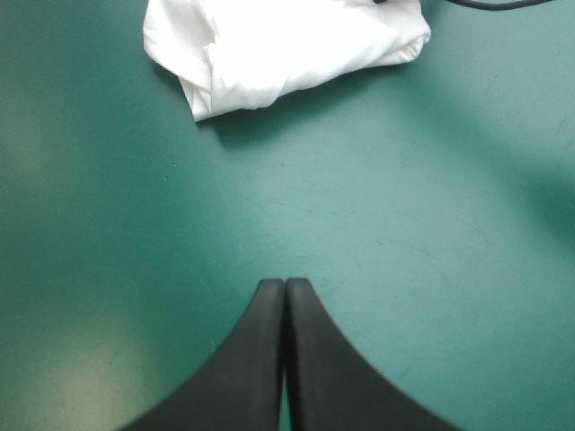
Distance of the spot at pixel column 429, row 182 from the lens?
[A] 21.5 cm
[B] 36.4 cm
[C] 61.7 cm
B
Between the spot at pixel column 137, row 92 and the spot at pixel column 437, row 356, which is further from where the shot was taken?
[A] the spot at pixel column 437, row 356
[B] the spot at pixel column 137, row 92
B
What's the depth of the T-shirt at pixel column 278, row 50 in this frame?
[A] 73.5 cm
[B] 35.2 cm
B
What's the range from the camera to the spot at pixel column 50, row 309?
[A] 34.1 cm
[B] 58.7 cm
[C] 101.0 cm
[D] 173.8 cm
A
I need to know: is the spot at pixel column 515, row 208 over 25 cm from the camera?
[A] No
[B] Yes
B
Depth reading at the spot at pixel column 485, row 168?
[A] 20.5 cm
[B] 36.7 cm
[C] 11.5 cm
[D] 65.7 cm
B
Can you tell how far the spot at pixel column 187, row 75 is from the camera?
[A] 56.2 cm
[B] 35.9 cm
B
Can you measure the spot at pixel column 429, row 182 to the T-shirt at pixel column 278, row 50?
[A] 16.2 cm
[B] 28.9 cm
A
